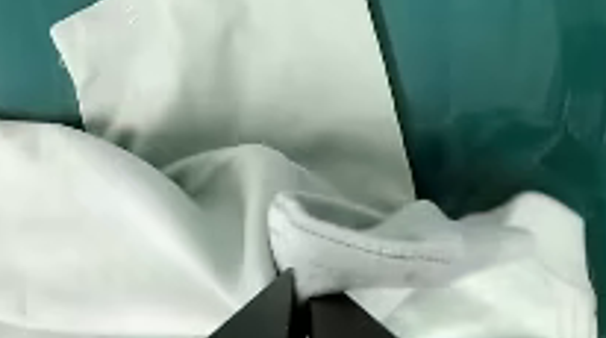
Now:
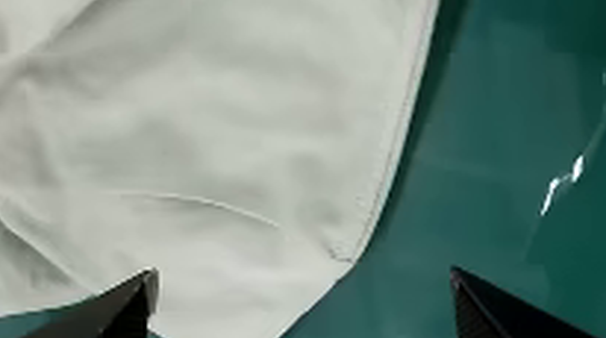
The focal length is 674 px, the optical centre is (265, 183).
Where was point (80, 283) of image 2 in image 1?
out of view
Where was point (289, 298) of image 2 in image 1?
out of view
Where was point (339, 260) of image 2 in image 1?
out of view
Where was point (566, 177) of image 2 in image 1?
out of view
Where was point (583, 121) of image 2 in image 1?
out of view
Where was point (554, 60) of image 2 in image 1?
out of view
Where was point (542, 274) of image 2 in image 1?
out of view
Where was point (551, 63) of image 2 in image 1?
out of view
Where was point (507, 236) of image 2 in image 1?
out of view
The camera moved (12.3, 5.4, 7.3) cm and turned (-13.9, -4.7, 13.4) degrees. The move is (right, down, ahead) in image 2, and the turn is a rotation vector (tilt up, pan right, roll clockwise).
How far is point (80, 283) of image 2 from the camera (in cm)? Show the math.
Match in image 1: out of view, so can't triangulate
Depth ≈ 34.5 cm
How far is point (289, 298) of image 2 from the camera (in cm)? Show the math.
Match in image 1: out of view, so can't triangulate
Depth ≈ 30.4 cm
